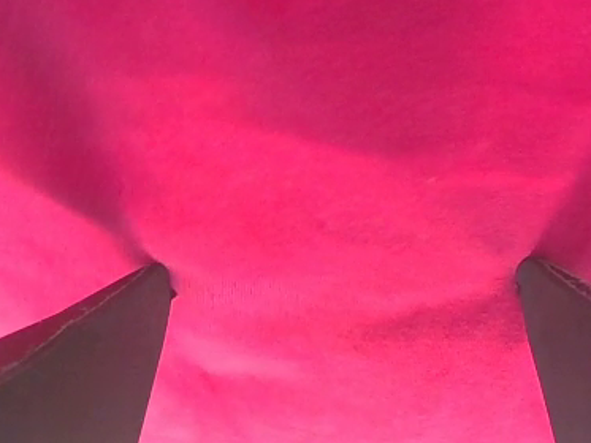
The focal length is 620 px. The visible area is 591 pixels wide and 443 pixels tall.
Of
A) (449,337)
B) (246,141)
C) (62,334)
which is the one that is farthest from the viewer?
(449,337)

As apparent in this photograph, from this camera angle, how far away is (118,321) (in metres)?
0.121

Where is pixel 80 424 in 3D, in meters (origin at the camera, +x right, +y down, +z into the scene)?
(-0.035, 0.033, 0.105)

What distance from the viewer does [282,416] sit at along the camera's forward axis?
0.180m

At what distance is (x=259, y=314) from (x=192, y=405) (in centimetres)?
4.8

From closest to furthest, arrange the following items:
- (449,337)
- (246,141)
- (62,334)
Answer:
1. (62,334)
2. (246,141)
3. (449,337)

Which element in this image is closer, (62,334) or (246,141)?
(62,334)

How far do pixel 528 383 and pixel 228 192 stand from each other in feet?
0.296

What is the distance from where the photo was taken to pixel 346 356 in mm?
159

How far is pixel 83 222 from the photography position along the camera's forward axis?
0.144 meters

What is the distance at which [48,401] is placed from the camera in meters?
0.094

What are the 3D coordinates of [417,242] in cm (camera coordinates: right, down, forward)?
(2.7, 0.5, 13.3)

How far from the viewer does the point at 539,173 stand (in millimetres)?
120

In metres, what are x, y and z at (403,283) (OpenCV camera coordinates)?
(0.025, 0.014, 0.141)

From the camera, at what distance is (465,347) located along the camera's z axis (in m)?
0.151

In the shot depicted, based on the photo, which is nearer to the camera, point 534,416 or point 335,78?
point 335,78

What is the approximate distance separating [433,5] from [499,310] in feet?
0.247

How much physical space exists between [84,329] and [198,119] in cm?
4.6

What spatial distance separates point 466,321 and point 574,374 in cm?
3.6

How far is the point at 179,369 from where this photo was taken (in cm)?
17.3

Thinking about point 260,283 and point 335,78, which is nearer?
point 335,78

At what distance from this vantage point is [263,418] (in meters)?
0.182

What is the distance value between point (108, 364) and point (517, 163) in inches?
3.40
